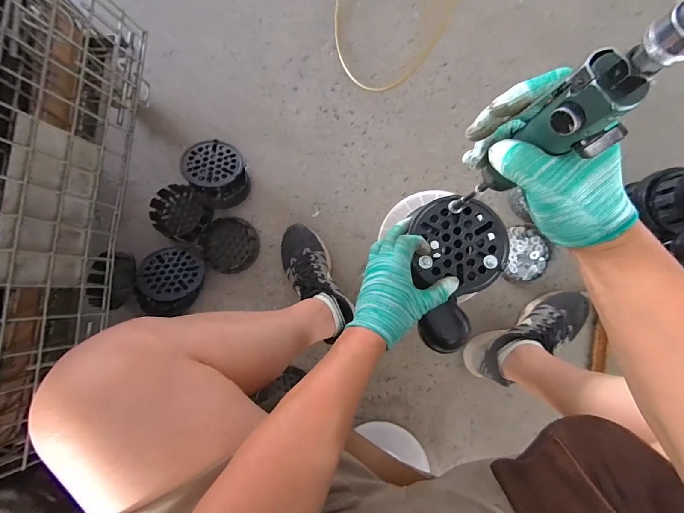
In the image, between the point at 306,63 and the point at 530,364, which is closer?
the point at 530,364

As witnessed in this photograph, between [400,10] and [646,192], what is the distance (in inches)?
27.55

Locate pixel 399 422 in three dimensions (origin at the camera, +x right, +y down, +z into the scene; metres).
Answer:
(0.131, 0.374, 0.700)

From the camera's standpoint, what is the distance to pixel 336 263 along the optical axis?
742 millimetres

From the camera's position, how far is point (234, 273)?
2.429 feet

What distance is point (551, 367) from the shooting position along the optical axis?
1.687 feet

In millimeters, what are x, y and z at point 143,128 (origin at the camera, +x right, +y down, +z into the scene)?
(-486, -314, 761)

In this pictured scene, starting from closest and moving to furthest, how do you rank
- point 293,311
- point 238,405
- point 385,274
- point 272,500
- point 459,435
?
point 272,500 < point 238,405 < point 385,274 < point 293,311 < point 459,435

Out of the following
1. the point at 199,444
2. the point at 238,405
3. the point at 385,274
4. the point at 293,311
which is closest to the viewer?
the point at 199,444

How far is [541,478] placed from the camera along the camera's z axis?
350mm

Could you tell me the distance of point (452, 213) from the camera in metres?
0.44

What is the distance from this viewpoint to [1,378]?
1.514 ft

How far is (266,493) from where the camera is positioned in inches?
9.51

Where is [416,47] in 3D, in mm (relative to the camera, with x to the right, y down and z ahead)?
(182, -514, 761)

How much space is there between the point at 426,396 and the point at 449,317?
1.118ft

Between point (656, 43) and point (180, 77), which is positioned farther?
point (180, 77)

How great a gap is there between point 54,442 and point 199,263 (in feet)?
1.57

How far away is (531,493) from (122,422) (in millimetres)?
422

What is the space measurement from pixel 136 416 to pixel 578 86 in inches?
15.84

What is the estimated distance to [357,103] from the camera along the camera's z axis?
764mm

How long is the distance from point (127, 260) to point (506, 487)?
30.25 inches

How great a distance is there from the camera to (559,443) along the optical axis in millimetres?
360

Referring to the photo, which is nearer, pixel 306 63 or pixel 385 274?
pixel 385 274
